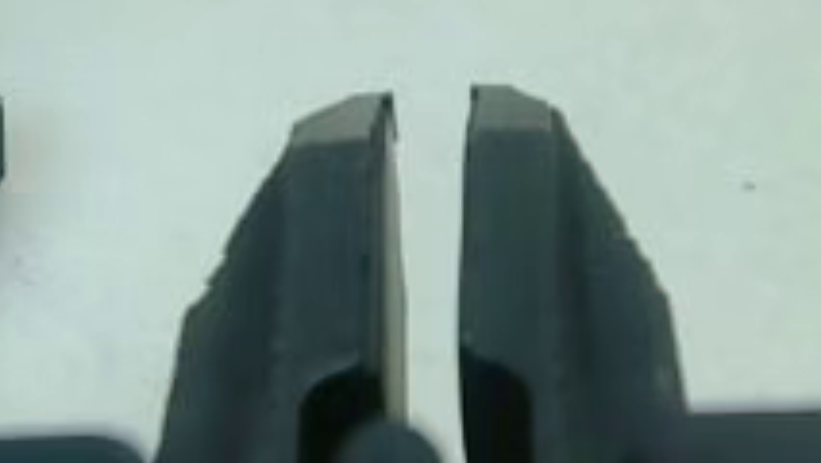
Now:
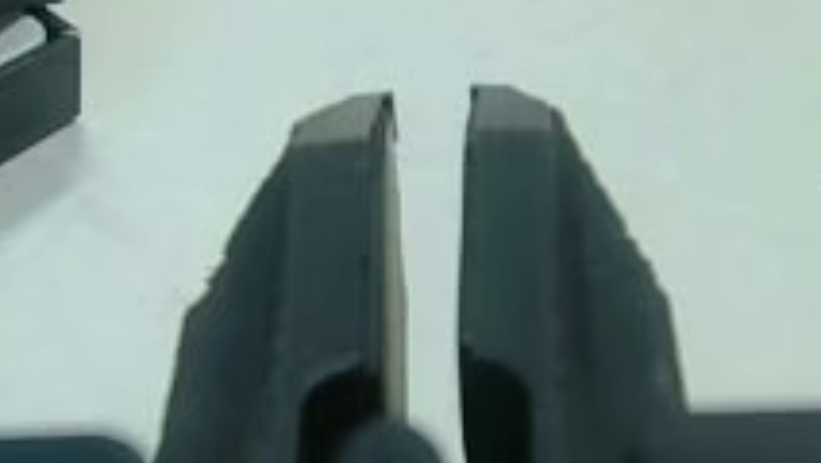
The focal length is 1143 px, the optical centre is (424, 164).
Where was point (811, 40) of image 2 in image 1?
[715, 60]
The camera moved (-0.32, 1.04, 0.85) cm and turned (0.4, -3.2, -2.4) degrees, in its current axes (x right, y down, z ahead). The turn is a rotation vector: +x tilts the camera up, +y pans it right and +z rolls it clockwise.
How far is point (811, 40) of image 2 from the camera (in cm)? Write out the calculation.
Same point in image 1: (715, 60)
Lens distortion: small
With the camera's turn undone = (715, 60) rotated by (-0.4, 3.2, 2.4) degrees = (788, 80)
Parallax in y = 80 - 40 = 40 px
Pixels from centre = 80 - 164 = -84 px
Depth = (focal length * move down - pixels from centre * move ahead) / parallax = (1143 * 1.04 - (-84) * 0.85) / 40 = (1188.72 - (-71.4)) / 40 = 1260.12 / 40 = 31.5 cm
